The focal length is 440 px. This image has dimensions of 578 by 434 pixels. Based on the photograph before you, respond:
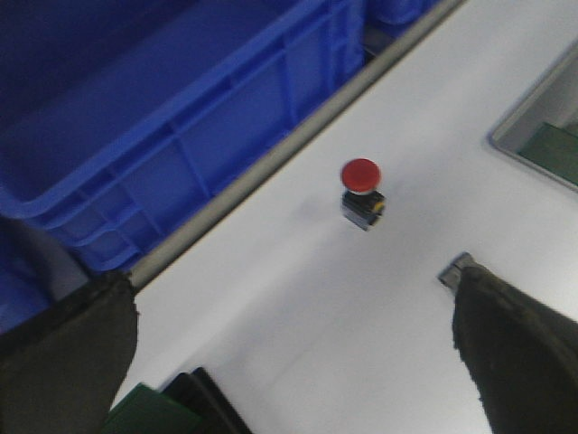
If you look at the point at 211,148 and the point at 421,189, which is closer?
the point at 211,148

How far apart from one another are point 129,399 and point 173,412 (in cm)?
4.2

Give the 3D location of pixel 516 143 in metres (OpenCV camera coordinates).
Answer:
(0.253, -0.060, 0.498)

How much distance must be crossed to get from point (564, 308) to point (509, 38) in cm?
37.5

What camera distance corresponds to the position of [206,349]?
428mm

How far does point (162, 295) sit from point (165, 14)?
406 mm

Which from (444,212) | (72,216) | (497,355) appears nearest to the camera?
(497,355)

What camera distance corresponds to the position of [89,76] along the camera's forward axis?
23.48 inches

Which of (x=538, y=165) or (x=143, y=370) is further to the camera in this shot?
(x=538, y=165)

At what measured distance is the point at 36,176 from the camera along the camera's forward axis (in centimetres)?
52.4

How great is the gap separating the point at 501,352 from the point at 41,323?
0.081 metres

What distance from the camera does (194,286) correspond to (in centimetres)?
46.7

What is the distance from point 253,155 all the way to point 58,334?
441 millimetres

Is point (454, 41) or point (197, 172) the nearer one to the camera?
point (197, 172)

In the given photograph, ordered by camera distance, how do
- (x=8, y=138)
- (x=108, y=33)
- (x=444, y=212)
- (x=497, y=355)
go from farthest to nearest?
1. (x=108, y=33)
2. (x=8, y=138)
3. (x=444, y=212)
4. (x=497, y=355)

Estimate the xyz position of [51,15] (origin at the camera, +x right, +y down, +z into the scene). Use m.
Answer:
(-0.290, -0.220, 0.543)

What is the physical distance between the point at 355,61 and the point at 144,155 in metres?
0.296

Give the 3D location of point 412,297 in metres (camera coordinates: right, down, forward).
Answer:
(0.116, 0.095, 0.421)

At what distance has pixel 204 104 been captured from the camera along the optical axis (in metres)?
0.385

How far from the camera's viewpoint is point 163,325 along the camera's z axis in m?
0.448

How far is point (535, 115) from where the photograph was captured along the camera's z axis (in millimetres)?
516

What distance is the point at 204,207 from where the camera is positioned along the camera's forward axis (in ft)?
1.569

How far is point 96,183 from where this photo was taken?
1.147ft
